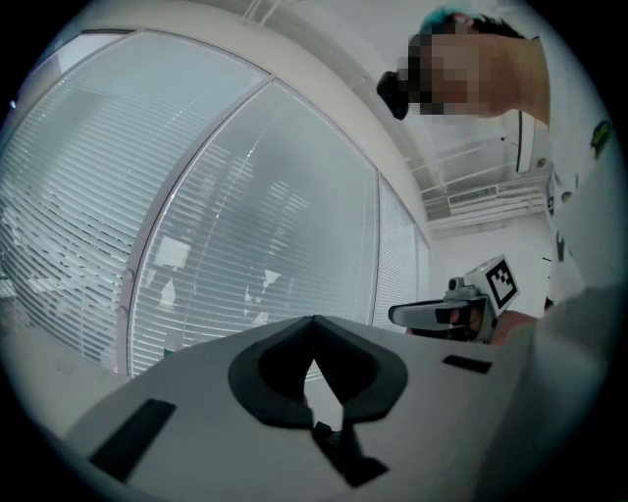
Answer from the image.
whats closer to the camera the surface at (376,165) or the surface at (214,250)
That's the surface at (214,250).
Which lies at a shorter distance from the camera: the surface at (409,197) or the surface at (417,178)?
Should be the surface at (409,197).
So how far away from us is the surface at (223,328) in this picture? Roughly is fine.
Estimated at 379 millimetres.
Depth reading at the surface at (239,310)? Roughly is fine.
The depth is 422 millimetres.
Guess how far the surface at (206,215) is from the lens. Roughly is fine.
394 millimetres, roughly.
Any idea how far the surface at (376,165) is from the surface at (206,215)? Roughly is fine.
My estimate is 1456 millimetres.
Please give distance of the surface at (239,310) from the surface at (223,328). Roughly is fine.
The distance is about 78 millimetres.
